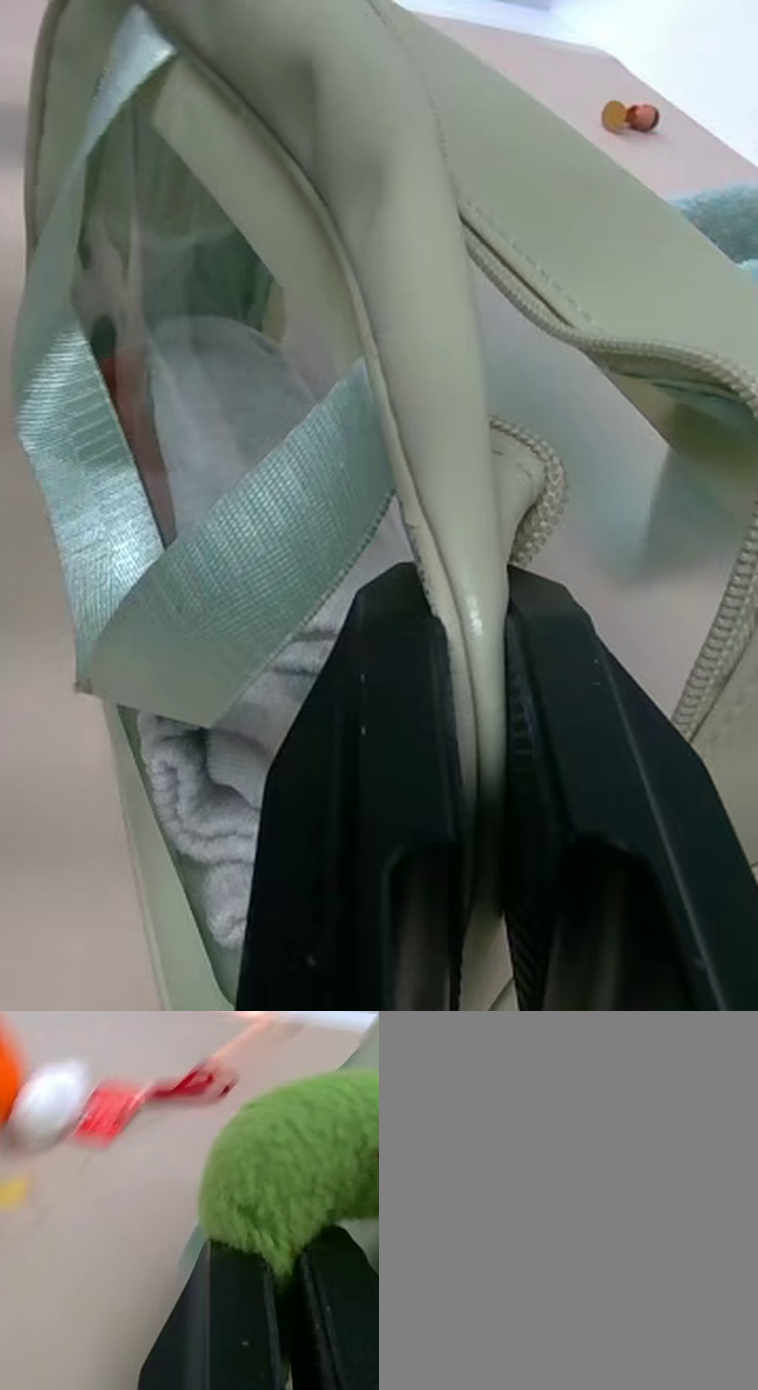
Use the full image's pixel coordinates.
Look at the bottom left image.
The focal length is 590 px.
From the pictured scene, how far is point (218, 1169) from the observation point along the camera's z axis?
8.3 cm

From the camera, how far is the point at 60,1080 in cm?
42.4

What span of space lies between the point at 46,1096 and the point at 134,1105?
3.10 inches

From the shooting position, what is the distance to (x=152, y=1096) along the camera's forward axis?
0.488 m

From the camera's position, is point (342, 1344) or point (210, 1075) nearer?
point (342, 1344)

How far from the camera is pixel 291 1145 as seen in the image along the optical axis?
80mm

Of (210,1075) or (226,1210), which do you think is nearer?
(226,1210)

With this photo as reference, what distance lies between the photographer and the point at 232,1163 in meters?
0.082

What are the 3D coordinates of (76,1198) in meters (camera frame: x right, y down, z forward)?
(-0.074, -0.002, 0.393)

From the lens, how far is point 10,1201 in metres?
0.393

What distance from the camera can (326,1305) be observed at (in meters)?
0.067

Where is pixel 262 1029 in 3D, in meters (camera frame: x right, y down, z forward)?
(0.084, -0.197, 0.674)

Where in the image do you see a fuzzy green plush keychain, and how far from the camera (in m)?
[366, 1198], 0.086 m

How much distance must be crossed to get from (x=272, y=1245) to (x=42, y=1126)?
0.366m

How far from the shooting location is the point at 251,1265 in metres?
0.073

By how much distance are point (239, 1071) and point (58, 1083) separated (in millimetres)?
198
